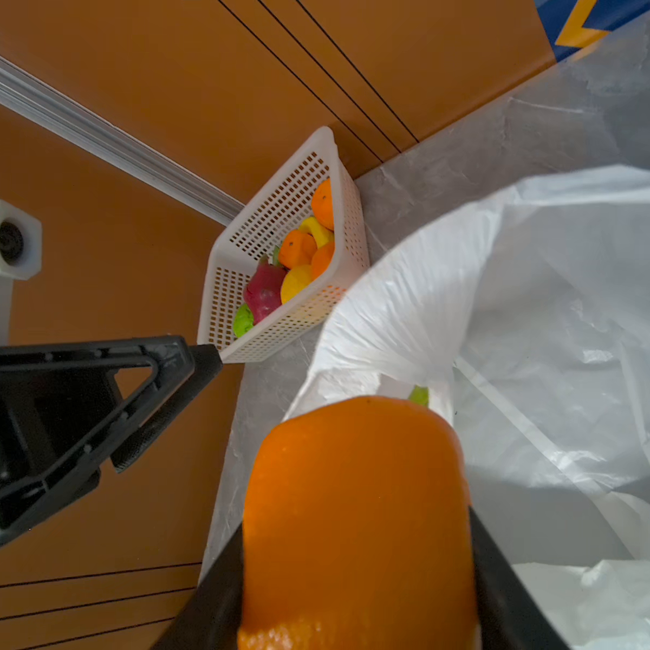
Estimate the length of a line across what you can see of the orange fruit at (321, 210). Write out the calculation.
Actual size ~ 6.3 cm
Endpoints: (320, 184), (323, 226)
Size in the image = sqrt((323 - 320)**2 + (226 - 184)**2) = 42 px
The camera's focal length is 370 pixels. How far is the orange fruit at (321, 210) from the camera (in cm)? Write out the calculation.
Depth = focal length * actual size / size in the image = 370 * 6.3 / 42 = 55.5 cm
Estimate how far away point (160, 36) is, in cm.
47.2
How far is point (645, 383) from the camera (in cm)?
27.5
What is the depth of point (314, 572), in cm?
6.5
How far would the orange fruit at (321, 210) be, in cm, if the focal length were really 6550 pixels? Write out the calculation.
Depth = focal length * actual size / size in the image = 6550 * 6.3 / 42 = 982.5 cm
